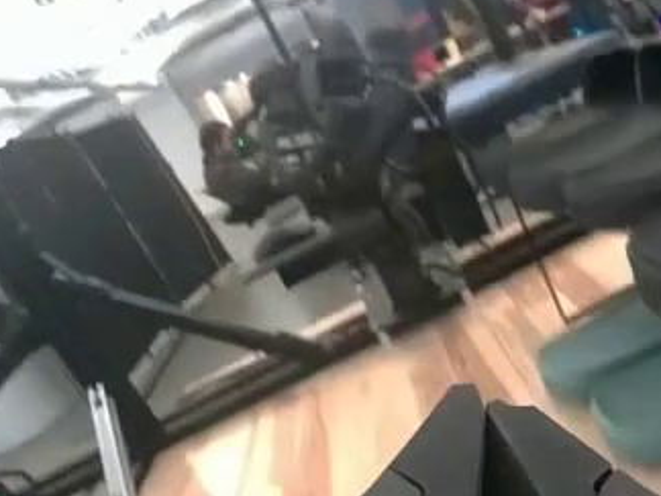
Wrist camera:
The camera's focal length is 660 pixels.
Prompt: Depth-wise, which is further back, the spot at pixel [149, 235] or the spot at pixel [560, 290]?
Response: the spot at pixel [149, 235]

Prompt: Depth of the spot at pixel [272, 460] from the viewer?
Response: 25.3 inches

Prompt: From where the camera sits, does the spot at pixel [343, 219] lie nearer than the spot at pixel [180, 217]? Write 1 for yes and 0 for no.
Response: 1

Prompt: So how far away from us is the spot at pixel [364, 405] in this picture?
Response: 25.4 inches

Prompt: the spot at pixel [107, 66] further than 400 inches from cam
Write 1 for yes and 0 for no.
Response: 0

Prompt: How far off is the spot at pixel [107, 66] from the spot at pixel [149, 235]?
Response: 46.4 inches

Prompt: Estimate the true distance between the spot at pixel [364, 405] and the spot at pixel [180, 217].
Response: 183.2 inches

